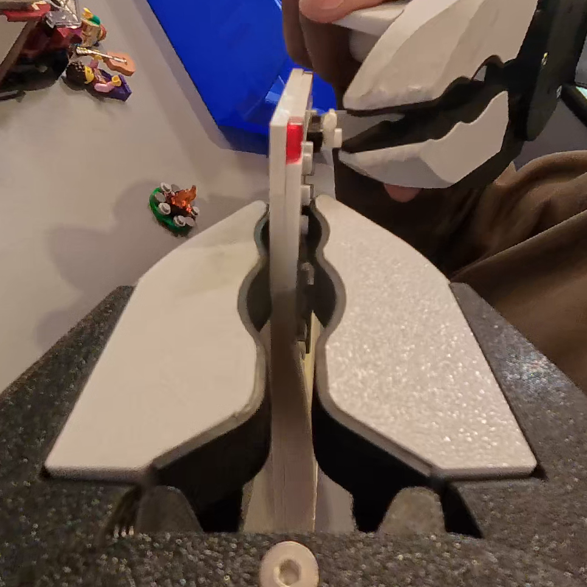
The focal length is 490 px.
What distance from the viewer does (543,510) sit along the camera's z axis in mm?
63

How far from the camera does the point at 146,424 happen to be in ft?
0.234

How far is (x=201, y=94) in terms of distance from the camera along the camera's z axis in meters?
0.397

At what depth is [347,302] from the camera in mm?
91

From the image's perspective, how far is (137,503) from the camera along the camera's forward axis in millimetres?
65

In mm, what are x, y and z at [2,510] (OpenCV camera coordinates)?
(-35, 25, 62)

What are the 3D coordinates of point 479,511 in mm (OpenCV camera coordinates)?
(22, 25, 62)

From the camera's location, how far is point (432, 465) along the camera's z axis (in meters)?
0.067

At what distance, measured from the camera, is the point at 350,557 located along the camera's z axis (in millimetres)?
54

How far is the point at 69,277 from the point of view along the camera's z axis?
22.2cm

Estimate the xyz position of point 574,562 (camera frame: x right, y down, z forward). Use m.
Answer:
(0.031, 0.029, 0.058)

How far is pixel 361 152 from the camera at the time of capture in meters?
0.128
